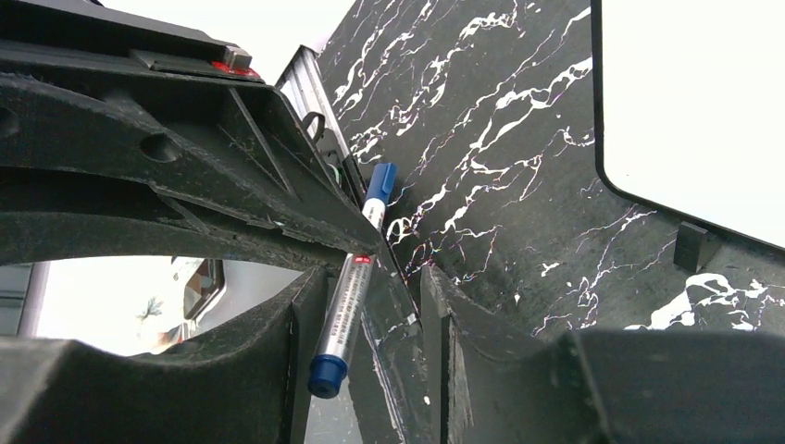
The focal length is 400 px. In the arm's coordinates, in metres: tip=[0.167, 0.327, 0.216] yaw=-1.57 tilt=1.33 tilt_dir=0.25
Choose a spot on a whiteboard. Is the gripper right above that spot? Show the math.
Whiteboard: at (691, 142)
Going straight down, the gripper lands at: (372, 273)
Offset right in the image ≈ 0.093 m
Offset up in the image ≈ 0.071 m
Image right, in the arm's axes = (cos(yaw), sin(yaw)) = (cos(-1.57), sin(-1.57)) = (0.001, -1.000)
Image up, in the arm's axes = (-sin(yaw), cos(yaw)) = (1.000, 0.001)
Move = offset right × image right + offset up × image up = 0.093 × (0.001, -1.000) + 0.071 × (1.000, 0.001) = (0.071, -0.093) m
New position = tip + move = (0.167, 0.327) + (0.071, -0.093) = (0.238, 0.234) m
Length of the move = √(0.071² + (-0.093)²) = 0.117 m
Lined up (within 0.02 m)? 0.117 ≥ 0.02, so no
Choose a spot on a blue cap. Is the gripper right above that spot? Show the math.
Blue cap: at (328, 365)
Going straight down, the gripper lands at: (372, 273)
Offset right in the image ≈ 0.014 m (measured in the arm's xy plane; from this camera angle, the point appears left of the landing spot)
Offset up in the image ≈ -0.033 m
Image right, in the arm's axes = (cos(yaw), sin(yaw)) = (cos(-1.57), sin(-1.57)) = (0.001, -1.000)
Image up, in the arm's axes = (-sin(yaw), cos(yaw)) = (1.000, 0.001)
Move = offset right × image right + offset up × image up = 0.014 × (0.001, -1.000) + (-0.033) × (1.000, 0.001) = (-0.033, -0.014) m
New position = tip + move = (0.167, 0.327) + (-0.033, -0.014) = (0.134, 0.313) m
Length of the move = √((-0.033)² + (-0.014)²) = 0.036 m
Lined up (within 0.02 m)? 0.036 ≥ 0.02, so no
